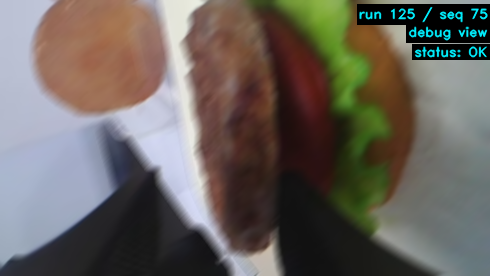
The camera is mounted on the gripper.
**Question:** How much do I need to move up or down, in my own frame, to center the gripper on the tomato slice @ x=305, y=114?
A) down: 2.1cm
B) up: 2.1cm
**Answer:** B

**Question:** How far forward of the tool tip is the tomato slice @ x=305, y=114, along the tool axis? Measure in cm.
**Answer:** 0.9cm

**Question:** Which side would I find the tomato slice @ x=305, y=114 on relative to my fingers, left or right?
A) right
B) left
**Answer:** A

